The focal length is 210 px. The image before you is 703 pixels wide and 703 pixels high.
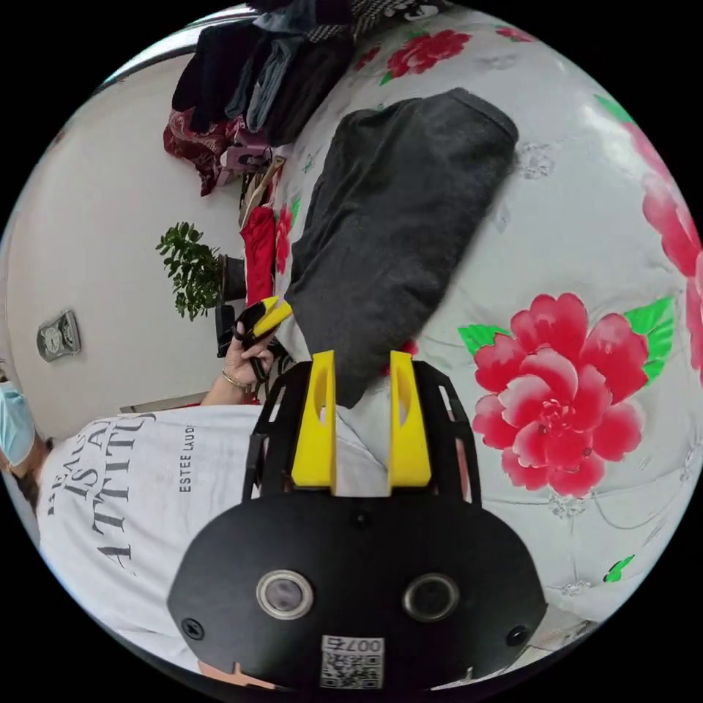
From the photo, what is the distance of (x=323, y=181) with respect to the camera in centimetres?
23.9

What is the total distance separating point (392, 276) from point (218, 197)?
129.9 cm

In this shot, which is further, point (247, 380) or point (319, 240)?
point (247, 380)

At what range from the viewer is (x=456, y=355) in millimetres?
154

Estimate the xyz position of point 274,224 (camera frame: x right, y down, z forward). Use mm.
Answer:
(-236, -400, 516)

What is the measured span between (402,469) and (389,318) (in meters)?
0.143

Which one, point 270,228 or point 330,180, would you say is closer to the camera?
point 330,180

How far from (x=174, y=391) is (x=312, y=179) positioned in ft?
5.008

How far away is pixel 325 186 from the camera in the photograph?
238mm

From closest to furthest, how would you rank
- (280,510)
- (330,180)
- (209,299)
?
(280,510) → (330,180) → (209,299)

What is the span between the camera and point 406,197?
14.0 cm

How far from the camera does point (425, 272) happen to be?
14.4 centimetres

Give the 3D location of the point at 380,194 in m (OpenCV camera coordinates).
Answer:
(0.026, -0.159, 0.163)

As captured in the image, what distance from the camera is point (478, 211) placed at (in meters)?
0.097

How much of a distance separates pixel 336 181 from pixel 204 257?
0.710 metres

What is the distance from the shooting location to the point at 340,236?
222mm

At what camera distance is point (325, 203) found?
0.794ft

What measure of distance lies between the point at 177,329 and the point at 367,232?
1343 millimetres

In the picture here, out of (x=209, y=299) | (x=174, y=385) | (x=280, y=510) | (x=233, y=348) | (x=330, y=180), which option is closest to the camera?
(x=280, y=510)

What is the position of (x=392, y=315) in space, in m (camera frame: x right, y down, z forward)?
(0.035, -0.038, 0.179)

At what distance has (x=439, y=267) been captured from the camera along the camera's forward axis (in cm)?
13.5

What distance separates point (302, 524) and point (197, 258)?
92.8 cm

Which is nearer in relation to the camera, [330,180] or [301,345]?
[330,180]
